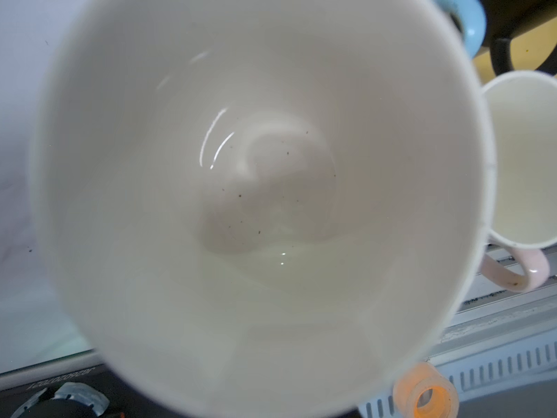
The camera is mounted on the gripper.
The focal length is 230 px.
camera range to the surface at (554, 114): 4.6 in
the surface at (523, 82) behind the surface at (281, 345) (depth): 1.2 in
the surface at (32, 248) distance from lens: 7.3 in
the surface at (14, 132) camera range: 7.2 in
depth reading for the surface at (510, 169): 5.7 in
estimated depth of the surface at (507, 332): 9.0 in
